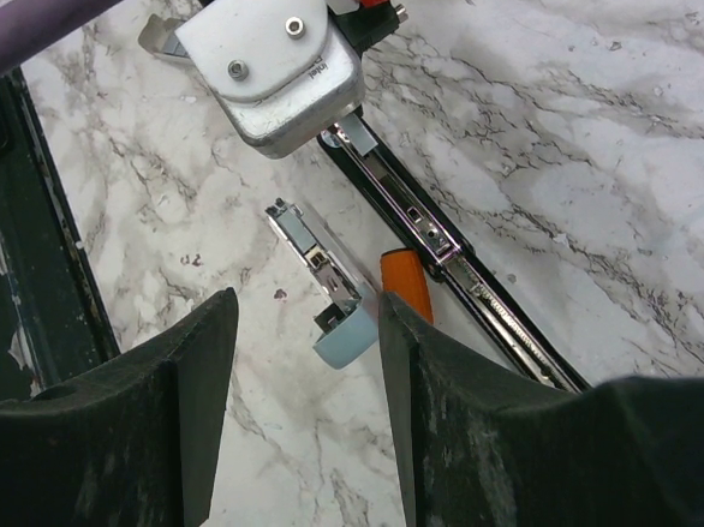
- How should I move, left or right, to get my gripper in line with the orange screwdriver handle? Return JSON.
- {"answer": "right"}
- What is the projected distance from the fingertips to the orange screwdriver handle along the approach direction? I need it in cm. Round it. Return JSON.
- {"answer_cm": 9}
